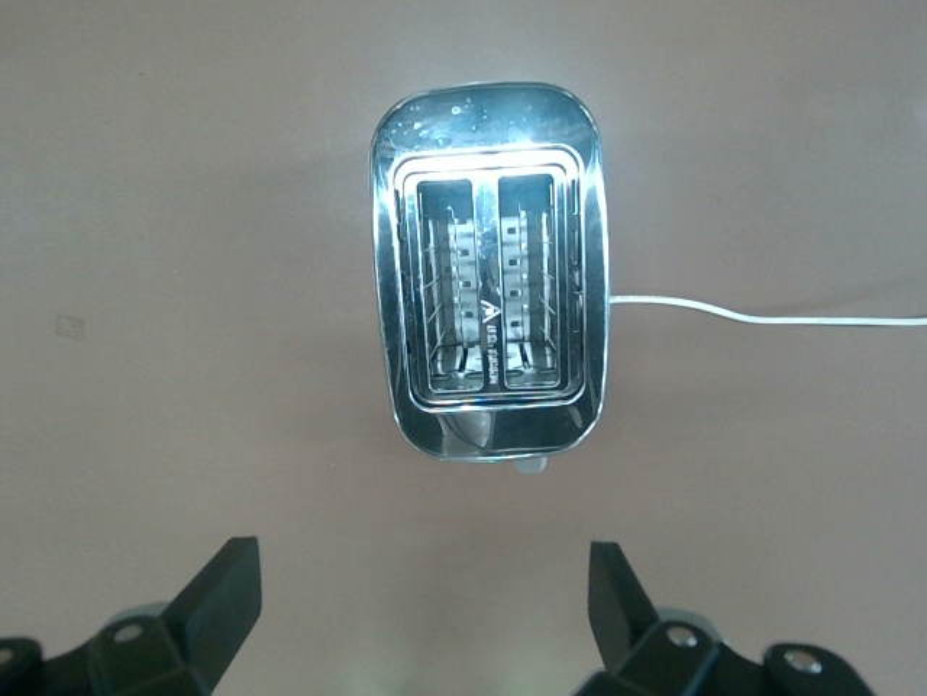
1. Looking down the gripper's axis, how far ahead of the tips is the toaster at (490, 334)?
Approx. 8.7 in
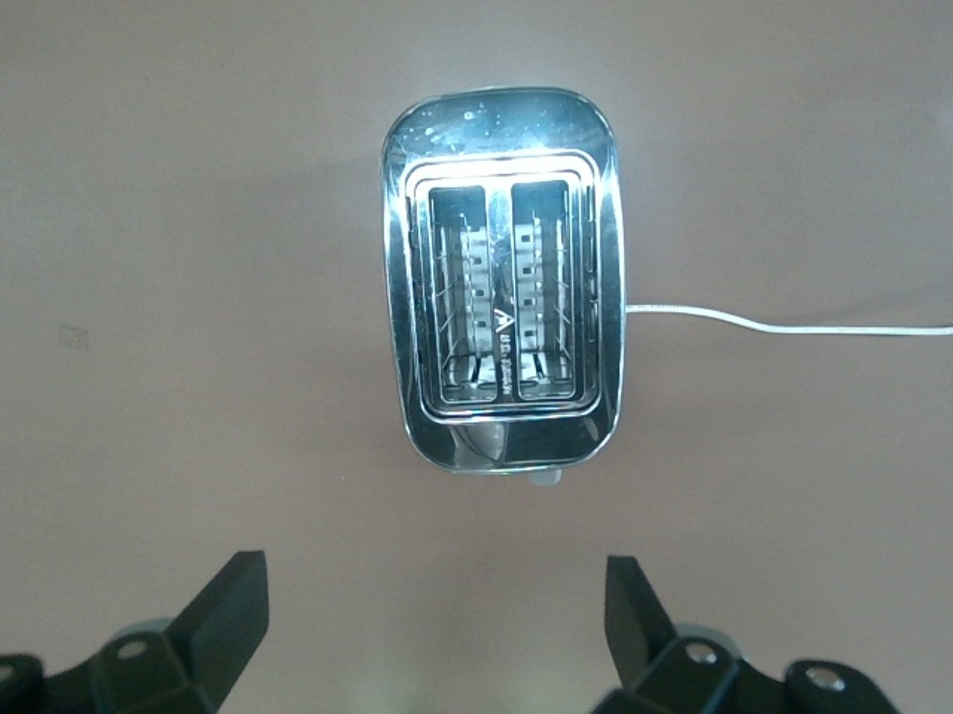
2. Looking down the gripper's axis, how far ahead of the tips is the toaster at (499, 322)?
Approx. 8.7 in
